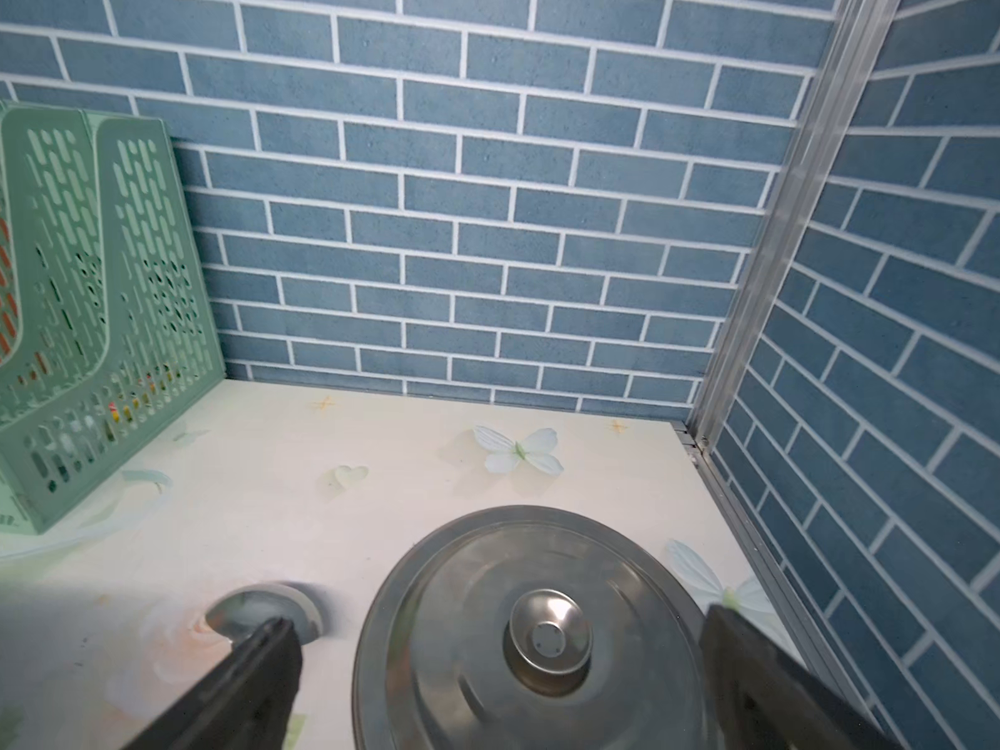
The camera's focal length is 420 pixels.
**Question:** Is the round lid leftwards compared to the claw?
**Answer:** no

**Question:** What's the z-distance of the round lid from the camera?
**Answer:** roughly 30cm

